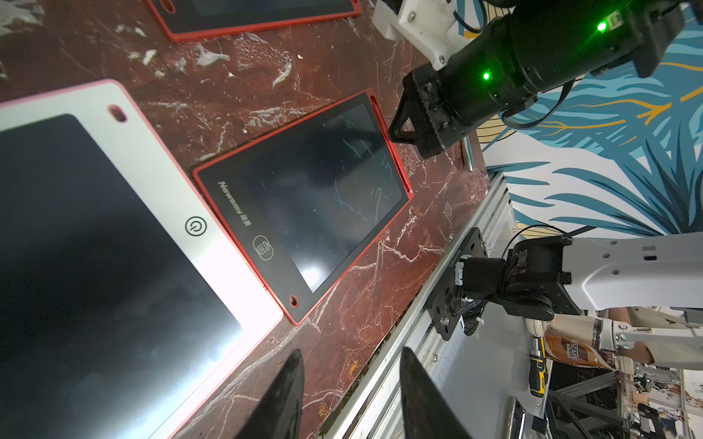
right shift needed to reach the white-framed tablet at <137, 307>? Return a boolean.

False

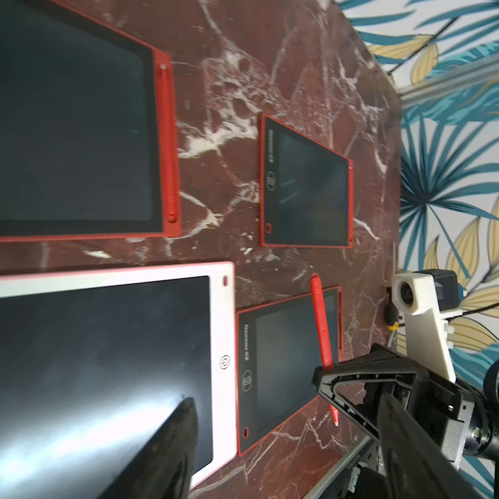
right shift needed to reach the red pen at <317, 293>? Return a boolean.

True

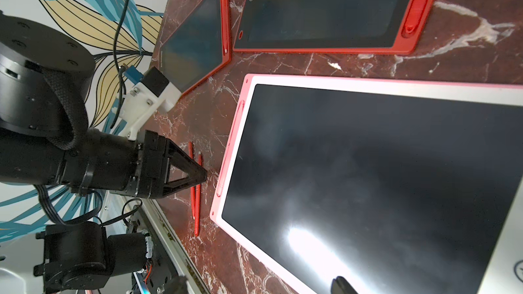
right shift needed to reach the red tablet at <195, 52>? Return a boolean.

False

